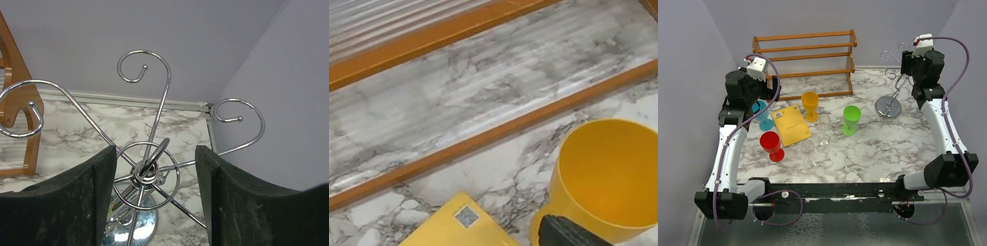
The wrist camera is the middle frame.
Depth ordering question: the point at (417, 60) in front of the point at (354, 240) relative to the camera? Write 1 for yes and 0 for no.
0
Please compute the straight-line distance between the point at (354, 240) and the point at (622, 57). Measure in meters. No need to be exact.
0.37 m.
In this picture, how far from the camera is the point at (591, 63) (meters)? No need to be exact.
0.58 m.
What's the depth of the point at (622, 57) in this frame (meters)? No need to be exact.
0.58 m.
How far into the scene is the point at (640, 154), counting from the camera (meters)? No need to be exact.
0.36 m.
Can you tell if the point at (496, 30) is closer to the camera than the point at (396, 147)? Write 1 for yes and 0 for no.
0
